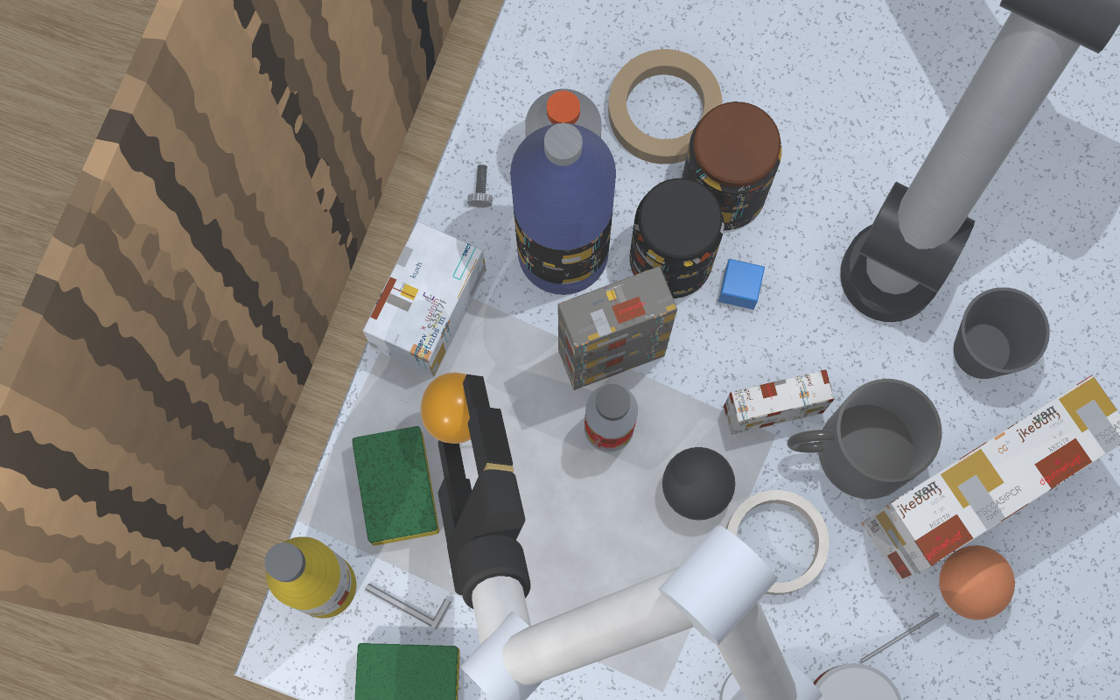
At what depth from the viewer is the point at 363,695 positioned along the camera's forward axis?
58.92 inches

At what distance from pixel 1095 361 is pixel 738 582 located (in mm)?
653

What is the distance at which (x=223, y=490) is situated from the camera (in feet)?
7.15

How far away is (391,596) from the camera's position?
1.55m

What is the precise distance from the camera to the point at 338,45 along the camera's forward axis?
197.4 centimetres

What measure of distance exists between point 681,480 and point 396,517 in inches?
10.27

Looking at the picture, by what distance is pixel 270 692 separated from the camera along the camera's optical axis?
2334 millimetres

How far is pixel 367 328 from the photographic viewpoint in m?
1.53

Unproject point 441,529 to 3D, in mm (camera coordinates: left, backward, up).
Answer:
(110, -1563, -167)

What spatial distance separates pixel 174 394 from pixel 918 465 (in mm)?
802

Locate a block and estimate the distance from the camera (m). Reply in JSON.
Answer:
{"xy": [741, 283], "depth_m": 1.579}

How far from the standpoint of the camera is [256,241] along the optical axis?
75.86 inches

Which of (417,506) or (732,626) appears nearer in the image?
(732,626)

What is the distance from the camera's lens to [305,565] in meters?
1.35

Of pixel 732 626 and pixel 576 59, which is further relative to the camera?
pixel 576 59

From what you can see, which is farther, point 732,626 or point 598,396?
point 598,396

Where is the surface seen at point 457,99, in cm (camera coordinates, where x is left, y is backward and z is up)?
(15.4, -252.4, 37.6)

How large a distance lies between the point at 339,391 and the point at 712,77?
38.34 inches
